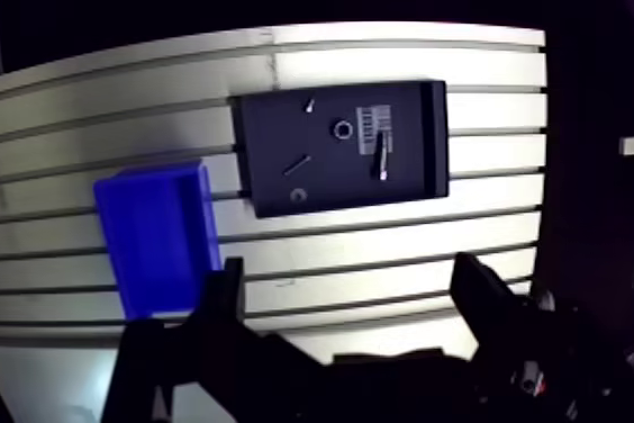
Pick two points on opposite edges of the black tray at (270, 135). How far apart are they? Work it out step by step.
True span ≈ 13.0 cm
Edge pixels: (337, 85), (349, 207)
Apparent span = √((349 - 337)² + (207 - 85)²) = 123 px
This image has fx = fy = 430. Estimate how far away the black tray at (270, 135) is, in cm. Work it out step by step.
Depth = focal length · true span / apparent span = 430 · 13.0 / 123 = 45.4 cm
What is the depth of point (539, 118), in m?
0.442
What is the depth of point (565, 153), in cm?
137.5
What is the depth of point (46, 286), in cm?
49.0
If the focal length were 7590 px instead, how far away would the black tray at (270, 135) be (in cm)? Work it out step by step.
Depth = focal length · true span / apparent span = 7590 · 13.0 / 123 = 802.2 cm
